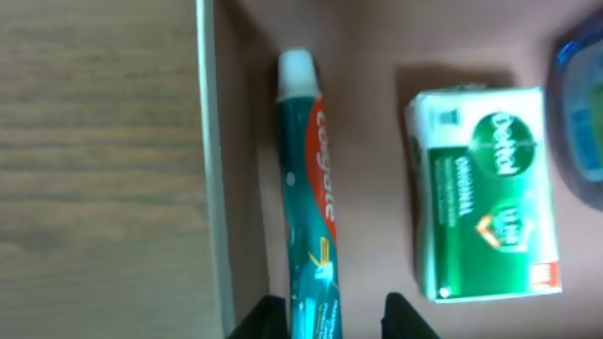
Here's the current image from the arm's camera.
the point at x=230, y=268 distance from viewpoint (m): 0.104
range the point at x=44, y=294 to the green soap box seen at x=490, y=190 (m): 0.200
